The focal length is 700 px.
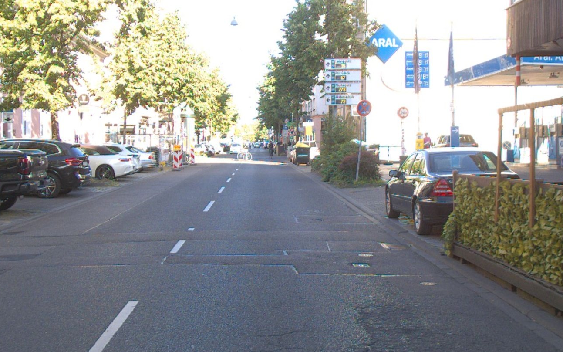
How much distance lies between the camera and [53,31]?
943 inches

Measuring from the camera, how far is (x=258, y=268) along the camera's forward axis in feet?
29.0

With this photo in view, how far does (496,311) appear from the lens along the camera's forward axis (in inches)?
266

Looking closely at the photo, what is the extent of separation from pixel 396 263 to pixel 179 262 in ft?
9.27

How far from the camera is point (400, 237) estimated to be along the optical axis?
12050 millimetres

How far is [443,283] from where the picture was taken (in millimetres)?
8101

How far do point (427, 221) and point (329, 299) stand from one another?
17.0 feet

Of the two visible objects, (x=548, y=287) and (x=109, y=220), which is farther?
(x=109, y=220)

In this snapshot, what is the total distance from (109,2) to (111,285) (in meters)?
16.4

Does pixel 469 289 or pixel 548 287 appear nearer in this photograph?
pixel 548 287

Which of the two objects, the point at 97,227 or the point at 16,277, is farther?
the point at 97,227

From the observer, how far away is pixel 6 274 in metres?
8.68

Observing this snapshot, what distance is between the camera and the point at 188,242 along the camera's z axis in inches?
436

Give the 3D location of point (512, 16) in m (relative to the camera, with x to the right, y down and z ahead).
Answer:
(5.78, -3.80, 17.44)

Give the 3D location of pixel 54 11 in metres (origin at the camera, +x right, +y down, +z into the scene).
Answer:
(-7.07, -4.88, 21.72)

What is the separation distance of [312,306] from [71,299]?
2.41m

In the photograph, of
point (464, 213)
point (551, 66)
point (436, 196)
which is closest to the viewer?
point (464, 213)

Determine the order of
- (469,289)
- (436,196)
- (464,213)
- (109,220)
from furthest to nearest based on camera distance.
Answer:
(109,220), (436,196), (464,213), (469,289)

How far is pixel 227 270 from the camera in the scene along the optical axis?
863cm

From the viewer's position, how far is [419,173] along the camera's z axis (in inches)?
495

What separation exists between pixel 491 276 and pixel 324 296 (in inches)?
85.8

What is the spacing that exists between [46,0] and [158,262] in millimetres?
15969

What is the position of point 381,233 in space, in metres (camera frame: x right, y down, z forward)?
(1.74, 0.96, 12.34)
